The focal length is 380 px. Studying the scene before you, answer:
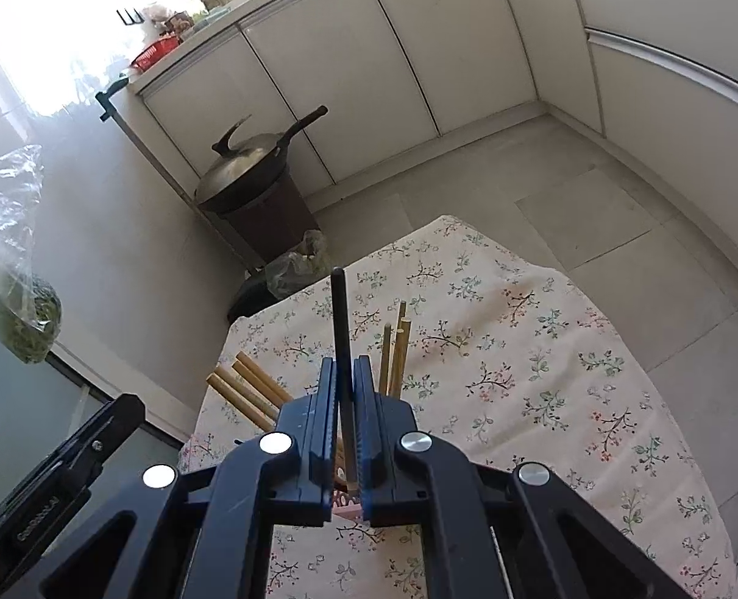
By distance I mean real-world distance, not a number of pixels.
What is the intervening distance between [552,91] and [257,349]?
1.16 meters

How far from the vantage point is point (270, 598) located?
318 mm

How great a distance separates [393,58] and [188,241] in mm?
835

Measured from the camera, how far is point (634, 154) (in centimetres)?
72.9

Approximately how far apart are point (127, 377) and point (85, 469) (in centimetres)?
46.8

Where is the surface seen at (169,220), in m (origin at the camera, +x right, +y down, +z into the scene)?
(-0.559, -0.218, 0.934)

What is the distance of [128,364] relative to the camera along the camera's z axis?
0.52 meters

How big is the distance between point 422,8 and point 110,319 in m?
1.17

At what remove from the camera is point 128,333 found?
66.4 cm

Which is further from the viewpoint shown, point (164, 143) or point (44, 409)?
point (164, 143)

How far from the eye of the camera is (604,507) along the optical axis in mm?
257

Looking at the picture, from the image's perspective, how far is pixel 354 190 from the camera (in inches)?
51.58

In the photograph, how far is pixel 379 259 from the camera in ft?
1.98

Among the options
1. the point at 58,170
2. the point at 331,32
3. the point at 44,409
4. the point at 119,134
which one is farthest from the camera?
the point at 331,32

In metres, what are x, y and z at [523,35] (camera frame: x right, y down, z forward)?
(0.520, -0.842, 0.922)

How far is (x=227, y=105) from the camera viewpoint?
3.293ft

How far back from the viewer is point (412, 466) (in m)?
0.07

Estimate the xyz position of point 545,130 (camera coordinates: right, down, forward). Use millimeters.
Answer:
(625, -577, 1114)

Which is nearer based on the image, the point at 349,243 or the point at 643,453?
the point at 643,453

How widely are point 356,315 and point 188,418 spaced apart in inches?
14.48

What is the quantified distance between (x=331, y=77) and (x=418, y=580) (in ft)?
3.94

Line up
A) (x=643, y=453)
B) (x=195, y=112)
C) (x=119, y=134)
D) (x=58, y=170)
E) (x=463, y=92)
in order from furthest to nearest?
(x=463, y=92)
(x=195, y=112)
(x=119, y=134)
(x=58, y=170)
(x=643, y=453)

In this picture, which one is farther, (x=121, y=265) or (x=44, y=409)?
(x=121, y=265)
